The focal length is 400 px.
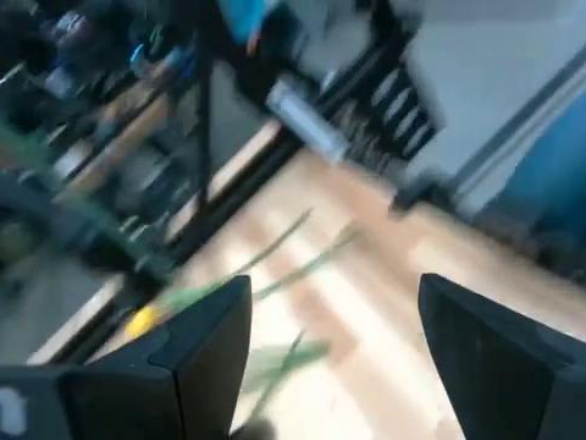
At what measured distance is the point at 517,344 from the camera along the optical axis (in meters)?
0.065

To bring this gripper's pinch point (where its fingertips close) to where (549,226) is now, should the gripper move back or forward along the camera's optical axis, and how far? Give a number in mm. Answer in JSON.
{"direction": "forward", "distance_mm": 170}

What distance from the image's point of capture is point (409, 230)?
0.421 meters

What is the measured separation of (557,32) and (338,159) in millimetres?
1849

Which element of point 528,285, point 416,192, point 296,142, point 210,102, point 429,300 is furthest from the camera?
point 296,142

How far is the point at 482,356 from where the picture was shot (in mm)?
75

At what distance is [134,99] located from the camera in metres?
1.820

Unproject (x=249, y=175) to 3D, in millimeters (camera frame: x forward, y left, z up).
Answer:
(687, 75, 77)

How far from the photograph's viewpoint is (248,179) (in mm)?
684

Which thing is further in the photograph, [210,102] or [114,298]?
[114,298]

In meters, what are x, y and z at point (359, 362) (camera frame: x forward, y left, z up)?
(0.360, -0.061, -0.131)

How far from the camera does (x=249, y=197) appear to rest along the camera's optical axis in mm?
680

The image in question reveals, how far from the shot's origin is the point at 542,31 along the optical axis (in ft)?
6.099

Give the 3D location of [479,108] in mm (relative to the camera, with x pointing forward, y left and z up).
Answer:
(1782, -853, 511)

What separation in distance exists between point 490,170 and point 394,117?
3.251 ft

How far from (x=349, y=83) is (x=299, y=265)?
35.1cm

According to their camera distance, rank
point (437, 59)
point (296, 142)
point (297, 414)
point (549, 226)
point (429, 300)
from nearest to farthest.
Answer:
point (429, 300), point (549, 226), point (297, 414), point (296, 142), point (437, 59)

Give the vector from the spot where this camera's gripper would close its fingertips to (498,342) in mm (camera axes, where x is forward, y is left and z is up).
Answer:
(-40, -24, -2)

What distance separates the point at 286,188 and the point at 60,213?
335 mm

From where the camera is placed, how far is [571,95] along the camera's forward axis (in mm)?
1504

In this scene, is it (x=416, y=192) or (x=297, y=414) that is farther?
(x=416, y=192)

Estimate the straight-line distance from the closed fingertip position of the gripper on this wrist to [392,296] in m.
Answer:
0.292

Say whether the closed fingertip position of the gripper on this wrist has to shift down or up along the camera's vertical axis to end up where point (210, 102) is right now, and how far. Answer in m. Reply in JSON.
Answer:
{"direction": "up", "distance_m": 0.200}

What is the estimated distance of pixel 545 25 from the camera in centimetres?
187.8

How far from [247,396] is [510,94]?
1.810 m

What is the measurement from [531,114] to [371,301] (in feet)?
5.119

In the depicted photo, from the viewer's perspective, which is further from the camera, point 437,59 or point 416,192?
point 437,59
